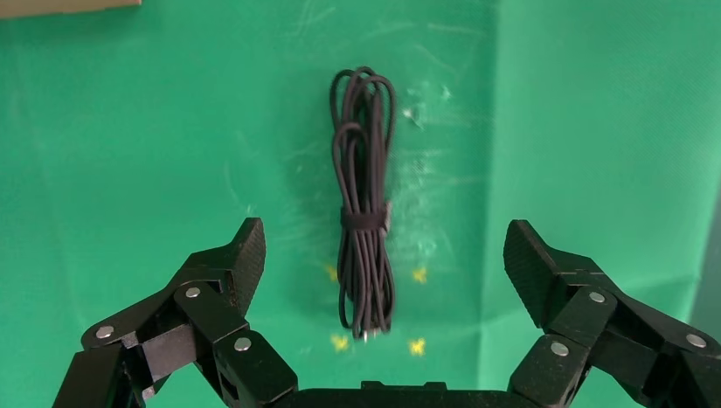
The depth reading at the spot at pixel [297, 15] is 207 millimeters.
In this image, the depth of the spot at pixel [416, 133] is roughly 226 millimeters.
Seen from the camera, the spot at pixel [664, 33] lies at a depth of 218 millimeters.
